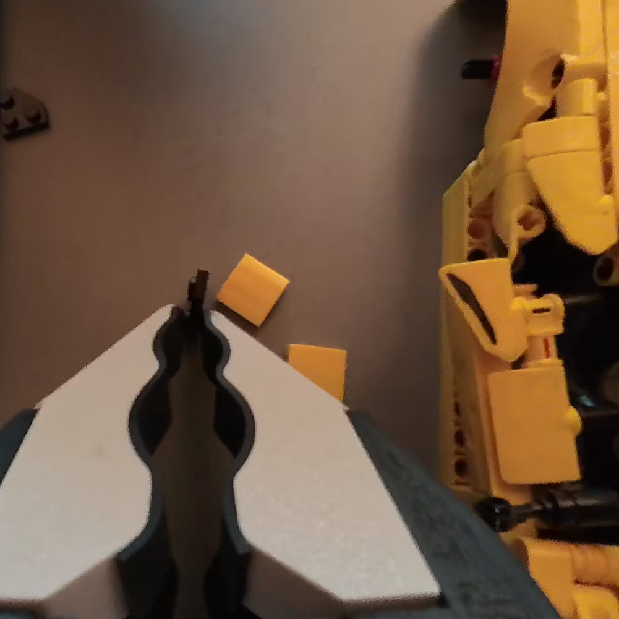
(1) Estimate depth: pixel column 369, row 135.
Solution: 175 millimetres
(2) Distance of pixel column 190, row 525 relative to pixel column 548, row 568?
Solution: 87 millimetres
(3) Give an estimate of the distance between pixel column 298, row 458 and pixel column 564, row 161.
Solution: 86 millimetres
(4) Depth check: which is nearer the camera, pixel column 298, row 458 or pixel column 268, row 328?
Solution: pixel column 298, row 458
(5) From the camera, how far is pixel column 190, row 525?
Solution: 136 millimetres
